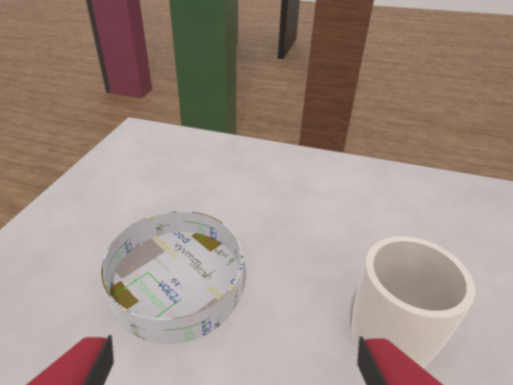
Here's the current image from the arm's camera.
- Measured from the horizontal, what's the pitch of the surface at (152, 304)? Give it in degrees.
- about 0°
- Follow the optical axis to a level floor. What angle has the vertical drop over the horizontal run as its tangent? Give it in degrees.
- about 39°
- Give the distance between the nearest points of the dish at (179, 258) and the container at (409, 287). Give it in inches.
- about 2.9 inches
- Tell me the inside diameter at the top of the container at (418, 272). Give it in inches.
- about 1.9 inches
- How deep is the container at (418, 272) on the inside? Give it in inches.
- about 2.3 inches
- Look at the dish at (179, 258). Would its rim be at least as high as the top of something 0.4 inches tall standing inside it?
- yes
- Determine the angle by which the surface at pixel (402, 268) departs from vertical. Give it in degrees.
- about 1°
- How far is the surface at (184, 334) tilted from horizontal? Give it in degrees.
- about 89°
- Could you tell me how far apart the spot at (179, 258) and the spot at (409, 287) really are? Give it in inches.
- about 6.4 inches
